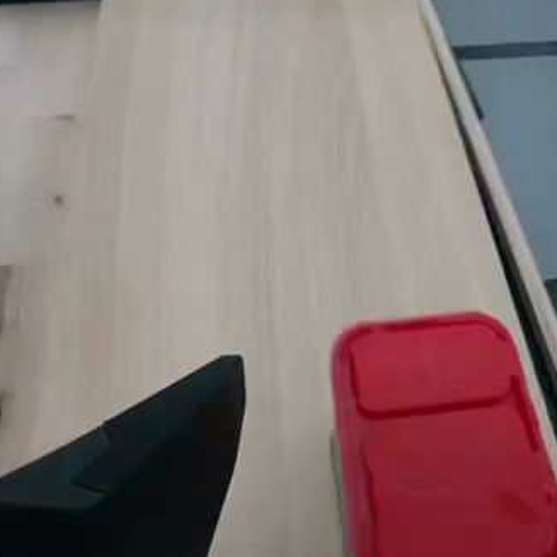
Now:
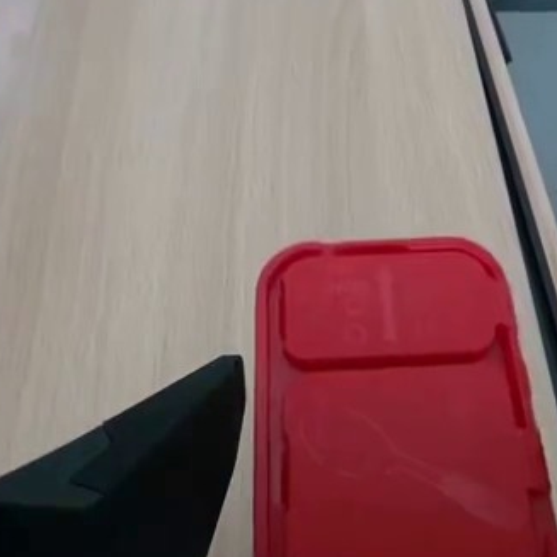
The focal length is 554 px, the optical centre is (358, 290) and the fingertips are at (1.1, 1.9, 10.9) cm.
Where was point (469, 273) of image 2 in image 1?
[486, 338]
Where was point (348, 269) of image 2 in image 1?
[397, 342]
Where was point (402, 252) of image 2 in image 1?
[435, 326]
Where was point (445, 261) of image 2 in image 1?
[467, 331]
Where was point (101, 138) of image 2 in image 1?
[149, 224]
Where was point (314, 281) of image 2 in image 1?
[374, 353]
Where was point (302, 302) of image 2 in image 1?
[367, 369]
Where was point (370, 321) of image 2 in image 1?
[417, 380]
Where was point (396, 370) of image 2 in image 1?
[439, 415]
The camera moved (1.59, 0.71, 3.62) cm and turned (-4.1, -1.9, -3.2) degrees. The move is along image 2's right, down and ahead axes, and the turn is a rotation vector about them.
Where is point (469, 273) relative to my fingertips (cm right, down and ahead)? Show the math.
Match in image 1: (486, 338)
Lens distortion: small
Corrected for the turn = (486, 338) rotated by (4.1, 1.9, 3.2) degrees = (503, 306)
Disparity in x = 503 − 469 = 34 px
Pixels from centre = 503 − 358 = 145 px
Depth = (focal length × move right − pixels from centre × move ahead) / disparity = (554 × 1.59 − 145 × 3.62) / 34 = (880.86 − 524.9) / 34 = 355.96 / 34 = 10.5 cm
Right of the camera = (x − centre x) × depth / focal length = (469 − 358) × 10.5 / 554 = 2.1 cm
Down from the camera = (y − centre y) × depth / focal length = (273 − 290) × 10.5 / 554 = -0.3 cm
Offset = (right, down, depth) − fingertips = (2.1, -0.3, 10.5) − (1.1, 1.9, 10.9) = (1.0, -2.2, -0.4) cm
Would closing now pinch that exact spot? no
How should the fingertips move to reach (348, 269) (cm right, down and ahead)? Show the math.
Match in image 1: (397, 342)
Lens distortion: small
Corrected for the turn = (397, 342) rotated by (4.1, 1.9, 3.2) degrees = (413, 305)
Disparity in x = 413 − 348 = 65 px
Pixels from centre = 413 − 358 = 55 px
Depth = (focal length × move right − pixels from centre × move ahead) / disparity = (554 × 1.59 − 55 × 3.62) / 65 = (880.86 − 199.1) / 65 = 681.76 / 65 = 10.5 cm
Right of the camera = (x − centre x) × depth / focal length = (348 − 358) × 10.5 / 554 = -0.2 cm
Down from the camera = (y − centre y) × depth / focal length = (269 − 290) × 10.5 / 554 = -0.4 cm
Offset = (right, down, depth) − fingertips = (-0.2, -0.4, 10.5) − (1.1, 1.9, 10.9) = (-1.3, -2.3, -0.4) cm
Would closing now pinch that exact spot? no
